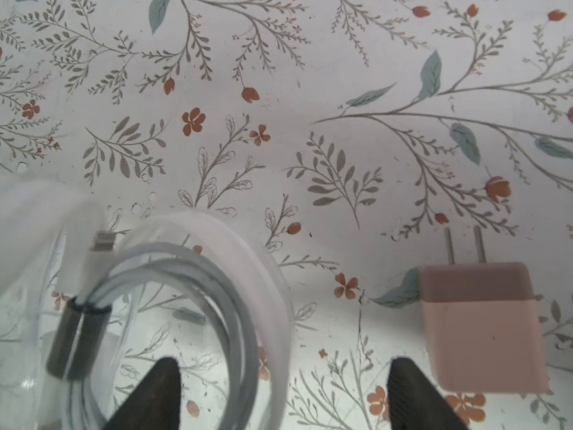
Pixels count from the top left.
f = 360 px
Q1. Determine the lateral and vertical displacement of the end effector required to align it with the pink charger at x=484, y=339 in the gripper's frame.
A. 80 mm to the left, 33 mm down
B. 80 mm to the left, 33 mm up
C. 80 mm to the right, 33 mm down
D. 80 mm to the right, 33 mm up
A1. C

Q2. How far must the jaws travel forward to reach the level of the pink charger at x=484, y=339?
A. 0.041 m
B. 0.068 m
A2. A

